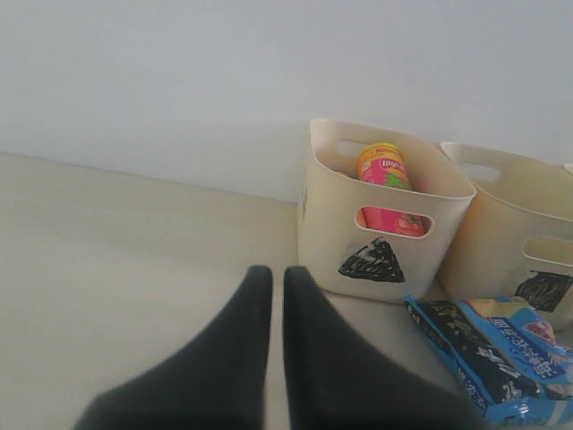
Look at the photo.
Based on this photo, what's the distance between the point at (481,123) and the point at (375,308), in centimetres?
approx. 33.6 centimetres
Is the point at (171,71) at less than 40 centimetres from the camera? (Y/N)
N
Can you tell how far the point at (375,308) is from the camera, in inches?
approx. 18.7 inches
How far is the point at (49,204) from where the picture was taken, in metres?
approx. 0.551 metres
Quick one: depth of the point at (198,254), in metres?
approx. 0.508 metres
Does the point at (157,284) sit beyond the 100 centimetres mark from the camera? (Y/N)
N
